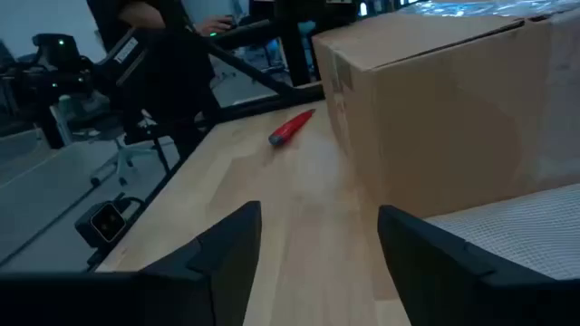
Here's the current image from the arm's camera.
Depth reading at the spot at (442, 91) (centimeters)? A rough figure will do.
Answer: 23 cm
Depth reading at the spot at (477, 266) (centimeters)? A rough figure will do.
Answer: 6 cm
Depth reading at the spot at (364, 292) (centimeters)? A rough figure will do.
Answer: 25 cm
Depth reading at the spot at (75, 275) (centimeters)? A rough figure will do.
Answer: 4 cm
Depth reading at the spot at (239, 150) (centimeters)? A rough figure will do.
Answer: 58 cm
